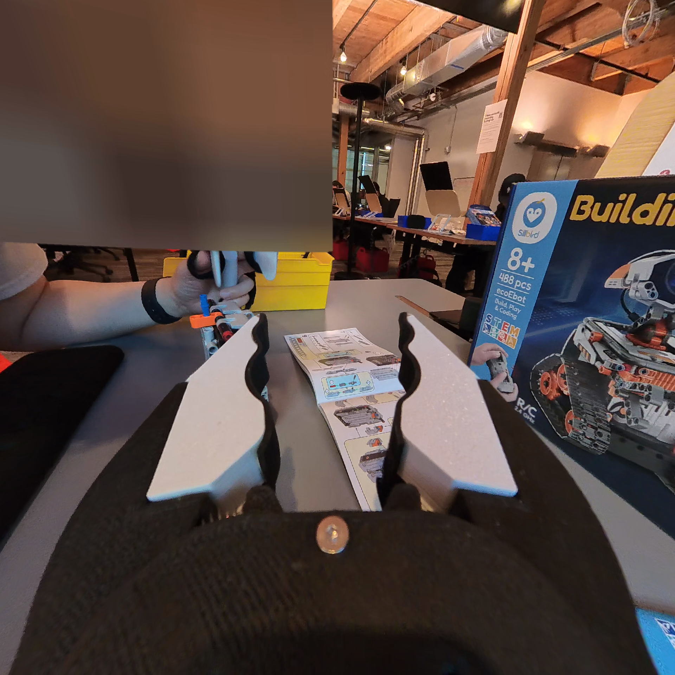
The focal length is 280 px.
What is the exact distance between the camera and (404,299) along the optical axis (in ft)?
2.192

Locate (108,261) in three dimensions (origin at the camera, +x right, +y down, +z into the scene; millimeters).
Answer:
(-2916, -971, 3611)

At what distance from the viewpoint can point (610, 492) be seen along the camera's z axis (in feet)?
0.737

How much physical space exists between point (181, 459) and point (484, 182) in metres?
3.865

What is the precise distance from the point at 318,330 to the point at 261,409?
0.397m

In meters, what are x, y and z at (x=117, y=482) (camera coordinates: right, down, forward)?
(-0.048, 0.032, 0.062)

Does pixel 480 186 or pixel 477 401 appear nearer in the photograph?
pixel 477 401

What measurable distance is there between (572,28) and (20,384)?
21.428ft

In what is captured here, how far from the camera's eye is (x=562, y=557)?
51mm

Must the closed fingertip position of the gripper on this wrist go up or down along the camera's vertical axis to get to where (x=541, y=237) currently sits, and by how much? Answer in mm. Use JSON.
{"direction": "up", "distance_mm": 77}

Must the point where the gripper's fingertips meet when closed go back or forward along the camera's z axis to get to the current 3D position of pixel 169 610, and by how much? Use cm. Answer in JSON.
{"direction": "back", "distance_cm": 11.1}

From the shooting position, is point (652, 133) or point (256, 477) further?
point (652, 133)

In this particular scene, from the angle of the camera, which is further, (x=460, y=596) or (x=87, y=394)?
(x=87, y=394)

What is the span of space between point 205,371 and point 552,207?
301 millimetres

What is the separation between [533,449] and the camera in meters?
0.069

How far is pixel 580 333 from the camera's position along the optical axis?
23.4 centimetres

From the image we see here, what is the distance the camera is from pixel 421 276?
3.382 meters

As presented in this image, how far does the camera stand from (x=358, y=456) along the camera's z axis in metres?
0.237

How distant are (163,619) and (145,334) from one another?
47.0 centimetres

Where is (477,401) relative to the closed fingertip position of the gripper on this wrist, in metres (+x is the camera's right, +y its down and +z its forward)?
(0.042, 0.032, -0.071)

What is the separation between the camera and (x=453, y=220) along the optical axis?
248.0 cm

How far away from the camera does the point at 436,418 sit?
77 mm

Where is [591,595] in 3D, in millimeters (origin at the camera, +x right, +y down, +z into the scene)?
(41, 42, 46)

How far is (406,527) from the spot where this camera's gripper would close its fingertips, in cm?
11.3

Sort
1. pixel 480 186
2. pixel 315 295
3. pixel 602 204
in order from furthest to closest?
pixel 480 186, pixel 315 295, pixel 602 204

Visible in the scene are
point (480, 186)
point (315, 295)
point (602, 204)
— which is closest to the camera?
point (602, 204)

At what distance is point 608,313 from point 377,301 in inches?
17.79
